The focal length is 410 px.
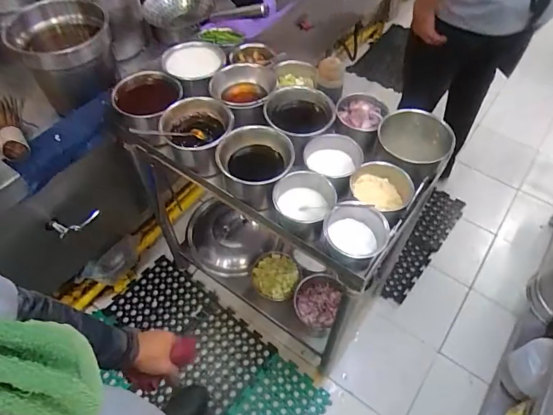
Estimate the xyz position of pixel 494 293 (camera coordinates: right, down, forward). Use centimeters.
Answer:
(81.9, 32.4, 156.1)

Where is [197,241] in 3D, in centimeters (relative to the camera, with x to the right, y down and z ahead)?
(-28.8, 12.3, 151.5)

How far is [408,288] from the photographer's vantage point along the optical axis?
1.568 metres

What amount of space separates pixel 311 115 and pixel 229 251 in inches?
27.30

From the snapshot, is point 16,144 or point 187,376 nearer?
point 16,144

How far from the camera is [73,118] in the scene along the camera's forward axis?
0.981 meters

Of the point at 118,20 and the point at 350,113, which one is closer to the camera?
the point at 350,113

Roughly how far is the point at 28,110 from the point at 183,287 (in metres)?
0.793

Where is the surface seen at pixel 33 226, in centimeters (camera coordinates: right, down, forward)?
(-59.1, 4.5, 101.0)

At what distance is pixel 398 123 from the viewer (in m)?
0.915

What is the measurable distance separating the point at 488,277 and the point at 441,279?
18.6cm

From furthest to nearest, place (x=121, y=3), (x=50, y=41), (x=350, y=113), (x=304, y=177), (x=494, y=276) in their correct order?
1. (x=494, y=276)
2. (x=121, y=3)
3. (x=50, y=41)
4. (x=350, y=113)
5. (x=304, y=177)

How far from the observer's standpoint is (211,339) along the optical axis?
1465 mm

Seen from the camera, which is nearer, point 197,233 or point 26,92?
point 26,92

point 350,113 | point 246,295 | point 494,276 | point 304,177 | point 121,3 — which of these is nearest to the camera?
point 304,177

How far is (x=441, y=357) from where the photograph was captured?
143.0cm

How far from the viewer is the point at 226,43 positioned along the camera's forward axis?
110.4 centimetres

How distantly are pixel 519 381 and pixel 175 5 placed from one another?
1492mm

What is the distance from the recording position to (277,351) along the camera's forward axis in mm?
1442

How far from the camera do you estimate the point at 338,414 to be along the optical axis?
1.332 metres

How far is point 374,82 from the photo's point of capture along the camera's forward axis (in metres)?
2.190

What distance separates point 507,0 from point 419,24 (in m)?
0.211

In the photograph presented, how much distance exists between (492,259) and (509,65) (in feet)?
2.394
